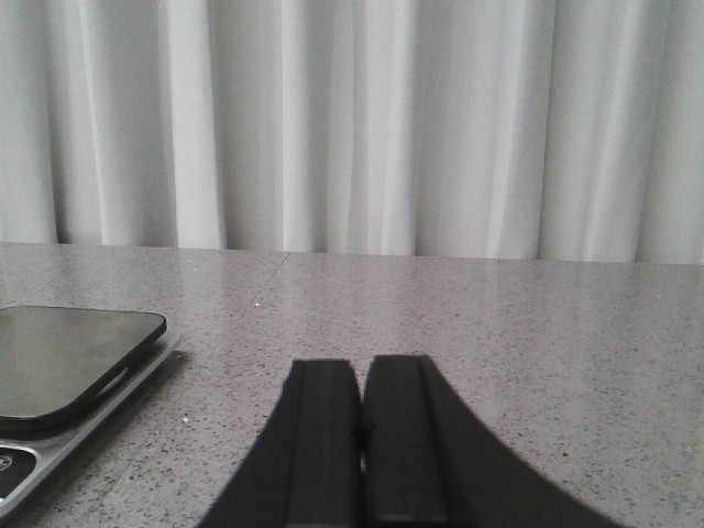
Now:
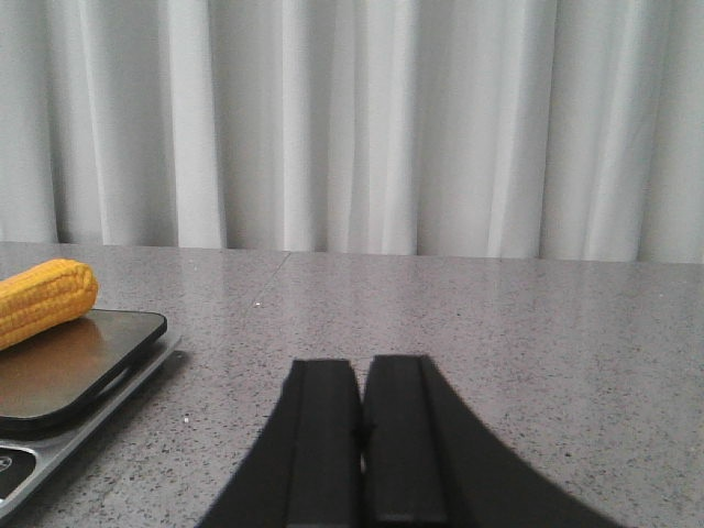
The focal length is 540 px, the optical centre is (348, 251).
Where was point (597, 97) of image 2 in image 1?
[596, 98]
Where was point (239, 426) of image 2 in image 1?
[238, 426]
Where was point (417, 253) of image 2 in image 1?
[416, 254]
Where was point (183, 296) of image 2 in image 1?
[182, 296]
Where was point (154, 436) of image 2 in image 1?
[153, 435]
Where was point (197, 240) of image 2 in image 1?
[196, 240]
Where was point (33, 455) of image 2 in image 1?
[33, 455]
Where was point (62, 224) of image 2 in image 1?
[61, 225]
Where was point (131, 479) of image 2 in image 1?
[130, 478]
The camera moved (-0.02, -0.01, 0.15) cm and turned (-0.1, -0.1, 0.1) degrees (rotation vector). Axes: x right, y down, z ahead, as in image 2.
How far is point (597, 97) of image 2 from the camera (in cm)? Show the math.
In image 1: (596, 98)
Lens distortion: small
Corrected for the turn = (596, 98) rotated by (0.1, 0.1, -0.1) degrees = (597, 96)
Shift in y = 96 - 97 = -1 px, too small to triangulate
Depth: about 67.0 cm
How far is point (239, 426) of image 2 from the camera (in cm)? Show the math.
In image 1: (238, 426)
Lens distortion: small
Corrected for the turn = (238, 426) rotated by (0.1, 0.1, -0.1) degrees = (239, 425)
Shift in y = 425 - 426 = -1 px, too small to triangulate
Depth: about 33.4 cm
